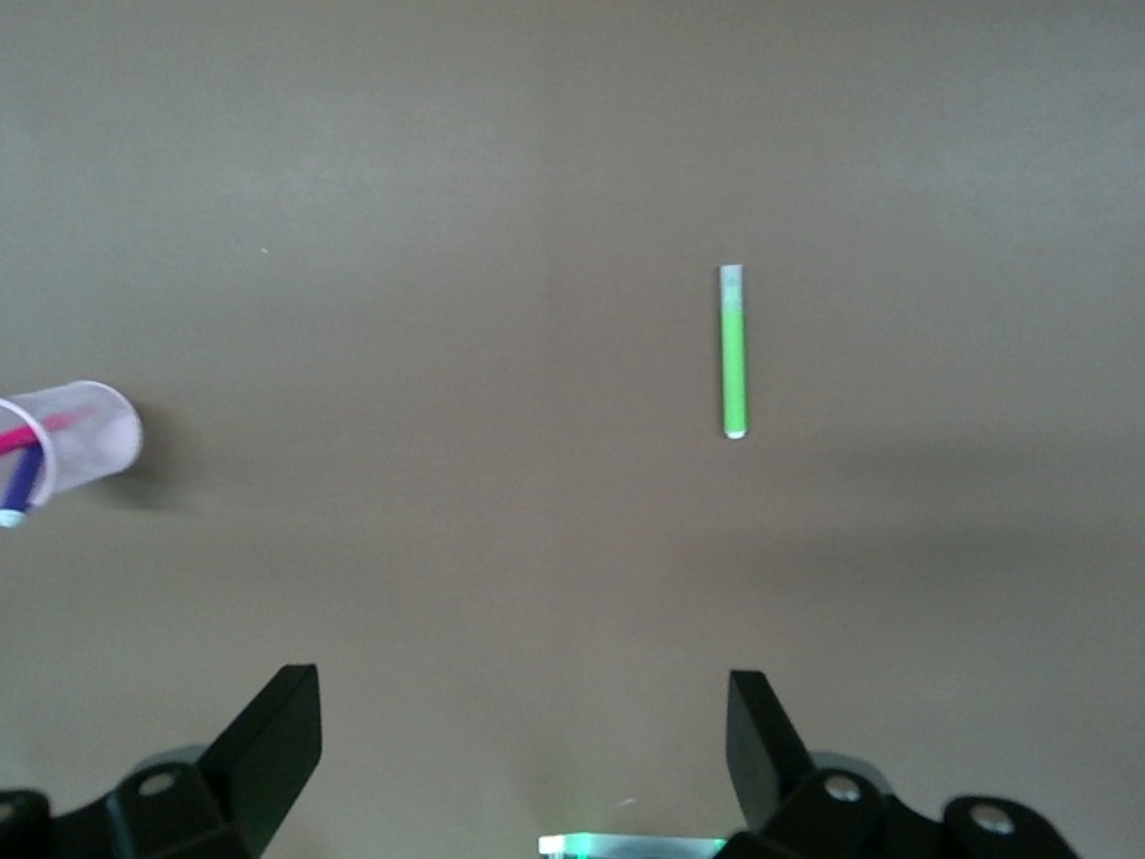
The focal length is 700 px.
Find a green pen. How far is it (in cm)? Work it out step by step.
Location: (734, 349)
Opposite edges: (731, 265), (736, 439)
Span in pixels = √((736 - 731)² + (439 - 265)²) = 174 px
Real span ≈ 13.4 cm
Depth = focal length · real span / span in pixels = 700 · 13.4 / 174 = 53.9 cm
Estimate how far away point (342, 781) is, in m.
0.647
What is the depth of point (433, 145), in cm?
52.1
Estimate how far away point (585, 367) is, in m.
0.548
